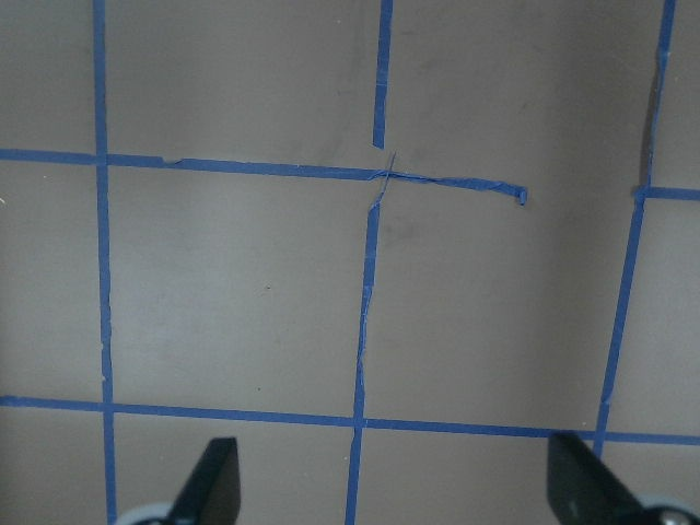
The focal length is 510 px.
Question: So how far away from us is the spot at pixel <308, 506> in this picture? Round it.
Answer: 0.52 m.

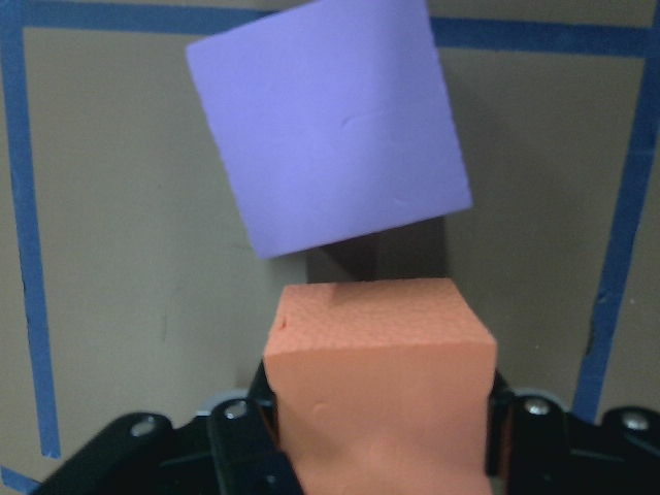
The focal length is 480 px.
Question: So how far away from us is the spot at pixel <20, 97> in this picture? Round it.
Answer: 0.19 m.

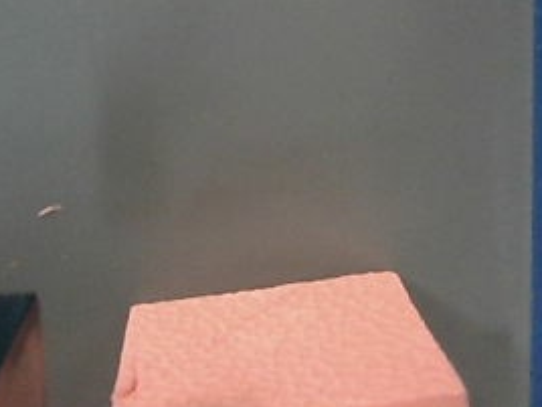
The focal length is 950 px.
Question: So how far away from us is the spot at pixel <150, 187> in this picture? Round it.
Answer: 0.21 m.

